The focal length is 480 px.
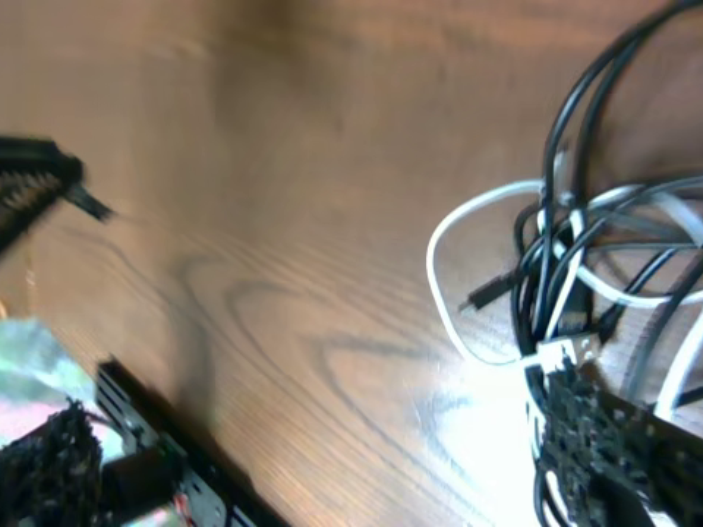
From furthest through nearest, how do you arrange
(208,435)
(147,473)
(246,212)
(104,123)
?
(104,123), (208,435), (147,473), (246,212)

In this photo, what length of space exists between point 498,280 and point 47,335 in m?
0.923

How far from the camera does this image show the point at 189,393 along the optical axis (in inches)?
19.16

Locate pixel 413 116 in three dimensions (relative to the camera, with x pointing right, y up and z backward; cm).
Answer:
(3.8, 9.1, -29.9)

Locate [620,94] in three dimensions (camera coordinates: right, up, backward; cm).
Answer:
(12.4, 7.9, -23.1)

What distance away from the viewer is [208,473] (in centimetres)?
44.4

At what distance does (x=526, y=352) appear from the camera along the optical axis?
24.6 cm

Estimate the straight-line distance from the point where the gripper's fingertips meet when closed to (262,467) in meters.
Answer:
0.362

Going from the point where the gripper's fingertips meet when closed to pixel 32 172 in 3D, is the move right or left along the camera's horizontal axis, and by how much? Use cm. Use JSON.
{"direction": "left", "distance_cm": 15.9}

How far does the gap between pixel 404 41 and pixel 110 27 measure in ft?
1.438

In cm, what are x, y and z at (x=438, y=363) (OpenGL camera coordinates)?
(5.3, -6.2, -30.1)

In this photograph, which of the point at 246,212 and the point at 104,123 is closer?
the point at 246,212

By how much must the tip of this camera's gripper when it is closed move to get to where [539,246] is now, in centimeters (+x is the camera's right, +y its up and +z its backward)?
(10.2, 4.3, -14.9)

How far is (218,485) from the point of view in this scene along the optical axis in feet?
1.414

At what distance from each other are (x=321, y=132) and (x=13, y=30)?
2.221ft

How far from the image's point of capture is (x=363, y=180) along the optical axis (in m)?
0.327

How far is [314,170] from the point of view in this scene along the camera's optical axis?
1.163 feet

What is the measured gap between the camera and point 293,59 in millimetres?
360

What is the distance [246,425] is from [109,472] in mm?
143

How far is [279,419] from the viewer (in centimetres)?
40.0

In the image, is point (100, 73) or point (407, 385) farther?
point (100, 73)

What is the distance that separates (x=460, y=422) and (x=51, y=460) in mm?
253

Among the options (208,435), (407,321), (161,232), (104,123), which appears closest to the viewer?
(407,321)

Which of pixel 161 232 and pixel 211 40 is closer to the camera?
pixel 211 40

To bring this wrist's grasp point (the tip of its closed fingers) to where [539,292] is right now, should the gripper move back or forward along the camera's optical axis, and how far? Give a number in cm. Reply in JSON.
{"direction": "forward", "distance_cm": 14.8}

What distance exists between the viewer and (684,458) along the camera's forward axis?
6.7 centimetres
